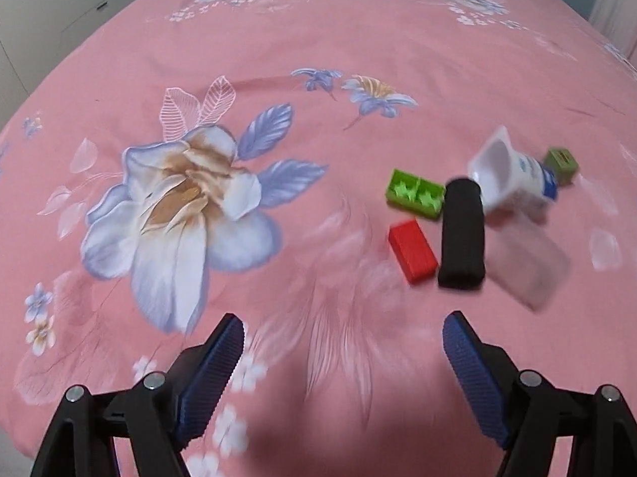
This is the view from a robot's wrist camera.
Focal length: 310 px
A guess about which side of the green double block at (415, 194) the white yogurt cup is on turned out incorrect. Which side was guessed, right or left?
(A) right
(B) left
Answer: (B) left
Using screen coordinates where y increases downward, is the dy needed to move a cursor from the white yogurt cup to the red block at (411, 250) negative or positive?
(A) positive
(B) negative
Answer: (A) positive
In standard image coordinates, is the x value of the white yogurt cup less than half the image width?
(A) no
(B) yes
Answer: (A) no
Which side of the olive green cube at (562, 164), left or right, should a spoon go if it must sit between the olive green cube at (562, 164) and the red block at (411, 250) in the picture?
(A) left
(B) right
Answer: (A) left
Suppose a straight sweep across the picture passes the olive green cube at (562, 164) and then the black roll. Does it end on the right or left side?
(A) left
(B) right
Answer: (A) left
